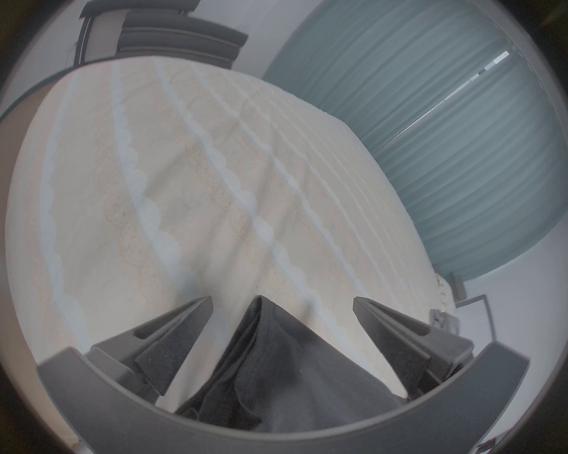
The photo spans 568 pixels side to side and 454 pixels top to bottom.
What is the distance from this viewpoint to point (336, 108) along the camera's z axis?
1207 millimetres

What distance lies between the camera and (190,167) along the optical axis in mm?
119

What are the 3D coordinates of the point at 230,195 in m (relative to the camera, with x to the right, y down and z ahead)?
(-0.047, -0.028, 0.133)

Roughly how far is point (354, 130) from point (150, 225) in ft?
5.332

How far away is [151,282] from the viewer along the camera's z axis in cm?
7.3

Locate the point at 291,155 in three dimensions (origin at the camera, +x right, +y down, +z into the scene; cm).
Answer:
(1.3, -11.2, 22.7)

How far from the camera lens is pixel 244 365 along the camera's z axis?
7.0cm

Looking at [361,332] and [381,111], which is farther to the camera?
[381,111]

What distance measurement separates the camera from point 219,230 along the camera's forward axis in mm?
115

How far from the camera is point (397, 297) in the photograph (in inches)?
10.10

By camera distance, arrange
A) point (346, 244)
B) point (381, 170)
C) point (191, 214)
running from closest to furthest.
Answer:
point (191, 214) < point (346, 244) < point (381, 170)

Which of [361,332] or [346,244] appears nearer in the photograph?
[361,332]

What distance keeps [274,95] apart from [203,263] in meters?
0.483

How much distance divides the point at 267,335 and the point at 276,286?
4.3 cm

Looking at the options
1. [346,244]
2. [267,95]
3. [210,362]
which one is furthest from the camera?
[267,95]

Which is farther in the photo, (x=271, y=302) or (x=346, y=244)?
(x=346, y=244)

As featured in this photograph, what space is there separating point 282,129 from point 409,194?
145.1 centimetres

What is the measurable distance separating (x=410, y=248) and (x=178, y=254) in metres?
0.718

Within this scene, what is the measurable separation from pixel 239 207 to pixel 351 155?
1.682 feet

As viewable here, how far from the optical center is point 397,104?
2.914 feet

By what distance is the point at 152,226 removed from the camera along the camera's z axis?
0.085 meters

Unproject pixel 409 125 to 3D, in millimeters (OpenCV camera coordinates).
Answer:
(1063, -864, 909)

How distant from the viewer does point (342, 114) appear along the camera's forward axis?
3.948 feet
